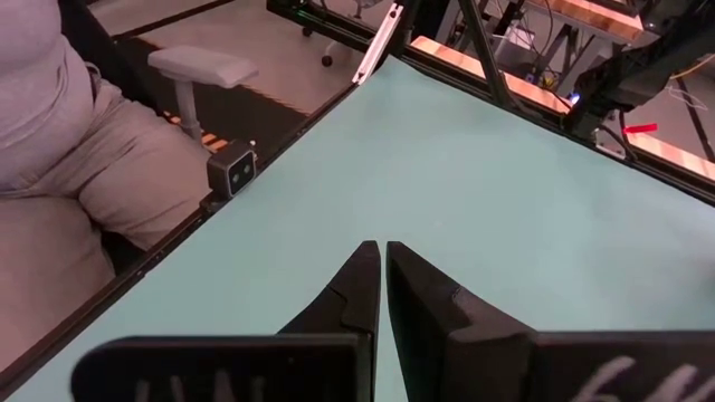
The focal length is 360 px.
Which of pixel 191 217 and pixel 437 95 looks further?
pixel 437 95

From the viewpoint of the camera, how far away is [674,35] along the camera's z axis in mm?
464

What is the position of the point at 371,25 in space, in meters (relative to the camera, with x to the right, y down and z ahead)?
(0.030, -0.342, 0.709)

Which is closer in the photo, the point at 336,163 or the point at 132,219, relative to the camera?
the point at 336,163

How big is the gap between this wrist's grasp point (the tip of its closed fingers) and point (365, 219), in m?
0.312

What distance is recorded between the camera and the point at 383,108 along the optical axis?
577 millimetres

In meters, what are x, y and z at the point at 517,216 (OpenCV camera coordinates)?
(0.214, 0.022, 0.478)

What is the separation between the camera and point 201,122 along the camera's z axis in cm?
171.1

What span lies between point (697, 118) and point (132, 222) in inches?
146.49

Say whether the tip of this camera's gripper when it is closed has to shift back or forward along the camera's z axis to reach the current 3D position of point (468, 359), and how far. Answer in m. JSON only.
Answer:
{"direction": "back", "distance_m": 0.057}

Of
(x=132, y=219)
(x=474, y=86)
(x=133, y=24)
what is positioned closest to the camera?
(x=132, y=219)

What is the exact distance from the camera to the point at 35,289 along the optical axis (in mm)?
445

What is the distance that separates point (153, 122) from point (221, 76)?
0.154 m

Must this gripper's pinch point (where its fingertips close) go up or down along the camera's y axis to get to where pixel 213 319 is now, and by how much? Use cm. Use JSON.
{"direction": "down", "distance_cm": 8.5}

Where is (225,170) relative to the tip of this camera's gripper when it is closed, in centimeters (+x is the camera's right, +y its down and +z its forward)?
(-14.2, -4.8, 25.5)

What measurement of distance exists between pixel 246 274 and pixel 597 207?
1.623 feet

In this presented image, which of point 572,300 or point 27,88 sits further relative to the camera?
point 27,88

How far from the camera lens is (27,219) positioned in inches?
19.69

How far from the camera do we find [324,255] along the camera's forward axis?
14.86 inches

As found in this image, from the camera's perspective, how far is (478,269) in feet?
1.339

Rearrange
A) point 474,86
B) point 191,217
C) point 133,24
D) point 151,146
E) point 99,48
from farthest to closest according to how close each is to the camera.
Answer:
point 133,24
point 99,48
point 474,86
point 151,146
point 191,217

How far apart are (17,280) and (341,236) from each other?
1.334ft

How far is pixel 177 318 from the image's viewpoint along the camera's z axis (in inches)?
12.00

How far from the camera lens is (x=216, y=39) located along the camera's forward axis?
2.238 metres

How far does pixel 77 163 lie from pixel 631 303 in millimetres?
793

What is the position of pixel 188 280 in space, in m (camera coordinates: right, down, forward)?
(-0.152, 0.074, 0.329)

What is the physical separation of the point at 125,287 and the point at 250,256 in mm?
109
